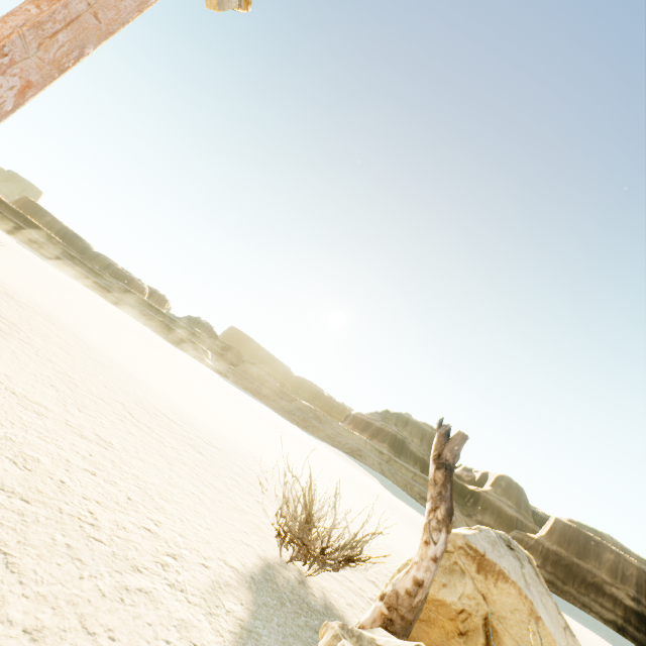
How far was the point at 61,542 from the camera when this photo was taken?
2.07 m

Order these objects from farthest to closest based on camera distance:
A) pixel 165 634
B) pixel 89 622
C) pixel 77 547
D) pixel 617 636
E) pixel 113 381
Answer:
pixel 617 636
pixel 113 381
pixel 77 547
pixel 165 634
pixel 89 622

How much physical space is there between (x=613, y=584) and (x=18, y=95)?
95653 millimetres

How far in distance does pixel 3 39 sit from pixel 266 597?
4.04 meters

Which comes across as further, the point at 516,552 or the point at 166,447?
the point at 166,447

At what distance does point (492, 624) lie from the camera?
340 centimetres

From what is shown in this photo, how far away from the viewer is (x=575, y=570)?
63.5 m

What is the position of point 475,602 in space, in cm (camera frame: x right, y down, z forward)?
(166, 303, 350)

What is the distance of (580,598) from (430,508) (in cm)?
8890

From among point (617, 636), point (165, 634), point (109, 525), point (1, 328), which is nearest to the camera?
point (165, 634)

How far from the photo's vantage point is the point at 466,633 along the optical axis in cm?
341

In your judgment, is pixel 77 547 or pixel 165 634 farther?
pixel 77 547

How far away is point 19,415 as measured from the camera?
3242 mm

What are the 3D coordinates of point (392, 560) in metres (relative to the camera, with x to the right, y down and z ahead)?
(1.64, 5.63, 7.65)

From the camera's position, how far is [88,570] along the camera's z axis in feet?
6.56

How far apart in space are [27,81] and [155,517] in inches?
131

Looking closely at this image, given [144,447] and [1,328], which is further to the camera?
[1,328]

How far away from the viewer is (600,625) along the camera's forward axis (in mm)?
50281

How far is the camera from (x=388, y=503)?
94.2ft

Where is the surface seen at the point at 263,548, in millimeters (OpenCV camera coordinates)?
(-708, 2706, 3875)

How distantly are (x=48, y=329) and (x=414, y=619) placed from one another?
950 centimetres

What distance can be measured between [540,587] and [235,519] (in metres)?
3.66

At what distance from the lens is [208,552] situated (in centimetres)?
304
